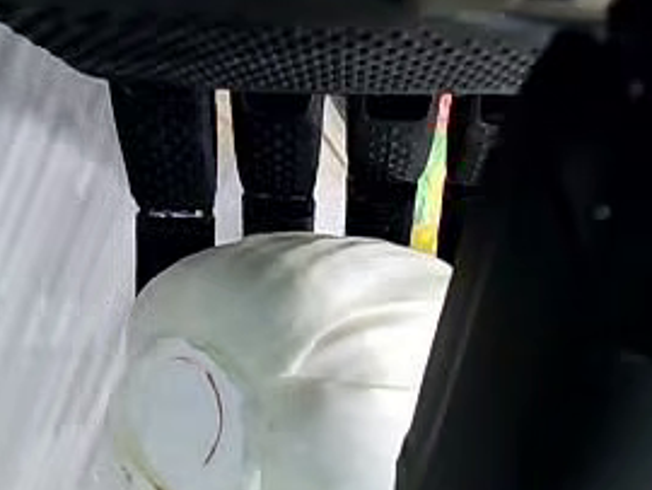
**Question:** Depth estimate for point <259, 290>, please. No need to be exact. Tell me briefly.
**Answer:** The depth is 115 millimeters.

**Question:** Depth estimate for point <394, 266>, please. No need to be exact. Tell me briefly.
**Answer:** The depth is 124 millimeters.

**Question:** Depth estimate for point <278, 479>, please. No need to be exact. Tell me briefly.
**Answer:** The depth is 101 millimeters.

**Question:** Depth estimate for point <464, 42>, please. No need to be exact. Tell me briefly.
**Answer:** The depth is 73 millimeters.

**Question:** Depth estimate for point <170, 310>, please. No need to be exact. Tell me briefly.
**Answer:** The depth is 120 millimeters.

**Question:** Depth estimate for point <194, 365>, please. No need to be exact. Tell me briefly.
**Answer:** The depth is 112 millimeters.

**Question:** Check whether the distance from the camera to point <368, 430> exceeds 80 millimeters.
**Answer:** Yes.

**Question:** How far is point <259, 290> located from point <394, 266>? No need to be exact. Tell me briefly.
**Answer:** It comes to 24 millimeters.

